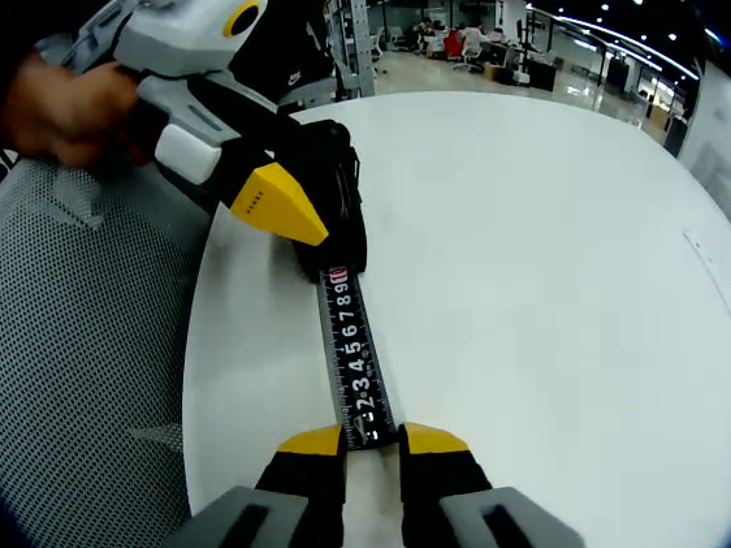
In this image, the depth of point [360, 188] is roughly 24.2 centimetres.
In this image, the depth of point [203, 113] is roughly 10.2 centimetres.
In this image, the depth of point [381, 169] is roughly 25.9 centimetres.
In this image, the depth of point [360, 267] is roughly 17.2 centimetres.
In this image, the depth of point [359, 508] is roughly 9.5 centimetres.
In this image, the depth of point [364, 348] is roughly 13.2 centimetres.
